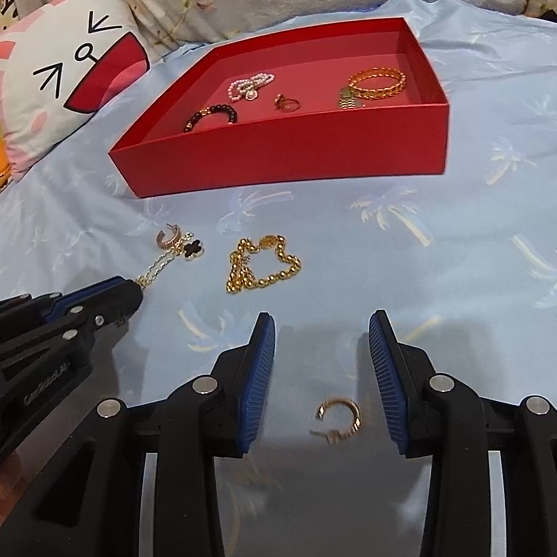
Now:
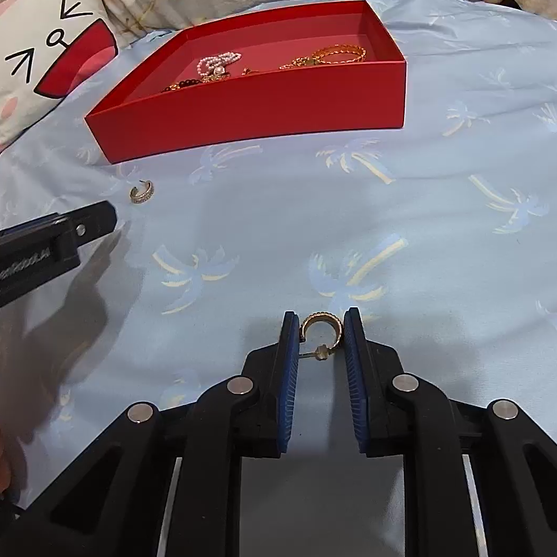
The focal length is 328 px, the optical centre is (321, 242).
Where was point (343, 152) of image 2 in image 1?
[379, 204]
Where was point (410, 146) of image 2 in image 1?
[451, 197]
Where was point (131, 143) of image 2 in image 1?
[158, 180]
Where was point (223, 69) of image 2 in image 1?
[255, 93]
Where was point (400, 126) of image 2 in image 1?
[441, 172]
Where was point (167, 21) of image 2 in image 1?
[200, 34]
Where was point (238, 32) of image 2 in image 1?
[270, 51]
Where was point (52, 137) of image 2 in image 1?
[82, 159]
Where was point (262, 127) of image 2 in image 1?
[293, 171]
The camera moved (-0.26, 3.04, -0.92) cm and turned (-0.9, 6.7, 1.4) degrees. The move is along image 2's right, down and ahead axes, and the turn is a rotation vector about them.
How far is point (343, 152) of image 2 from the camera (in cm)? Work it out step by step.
Same point in image 1: (379, 204)
Lens distortion: small
With the camera's turn undone = (379, 204) rotated by (0.9, -6.7, -1.4) degrees = (339, 198)
Parallax in y = 198 - 152 = 46 px
Pixels from centre = 198 - 242 = -44 px
Depth = (focal length * move down - pixels from centre * move ahead) / parallax = (328 * 3.04 - (-44) * (-0.92)) / 46 = (997.12 - 40.48) / 46 = 956.64 / 46 = 20.8 cm
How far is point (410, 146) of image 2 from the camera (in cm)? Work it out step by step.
Same point in image 1: (451, 197)
Lens distortion: too large to triangulate
Depth: about 19.8 cm
